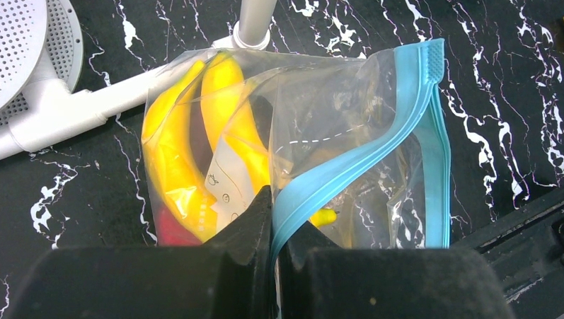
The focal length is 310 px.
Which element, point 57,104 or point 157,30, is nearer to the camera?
point 57,104

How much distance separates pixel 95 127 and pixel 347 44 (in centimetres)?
27.5

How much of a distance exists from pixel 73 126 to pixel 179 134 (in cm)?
11.9

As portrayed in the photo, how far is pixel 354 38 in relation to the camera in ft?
1.152

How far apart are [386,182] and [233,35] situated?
228 mm

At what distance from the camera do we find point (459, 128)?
37.5cm

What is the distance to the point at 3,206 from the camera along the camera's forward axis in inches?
10.68

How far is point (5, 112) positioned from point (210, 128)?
18.3 cm

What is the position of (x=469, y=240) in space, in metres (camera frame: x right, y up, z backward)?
(0.228, -0.099, -0.371)

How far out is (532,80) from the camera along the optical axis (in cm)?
40.1

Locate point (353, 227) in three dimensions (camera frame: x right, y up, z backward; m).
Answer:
(0.080, -0.076, -0.343)

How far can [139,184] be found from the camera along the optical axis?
0.972 feet

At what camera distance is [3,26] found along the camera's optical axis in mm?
220

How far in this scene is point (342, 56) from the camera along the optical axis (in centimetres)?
34.7

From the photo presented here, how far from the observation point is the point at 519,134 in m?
0.393

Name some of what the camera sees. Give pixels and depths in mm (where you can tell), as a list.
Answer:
- banana (225, 113): 212 mm
- blue zipper strip (366, 155)

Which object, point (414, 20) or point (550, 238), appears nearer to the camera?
point (414, 20)

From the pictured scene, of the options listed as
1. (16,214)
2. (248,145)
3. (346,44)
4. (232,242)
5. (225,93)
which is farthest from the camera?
(346,44)
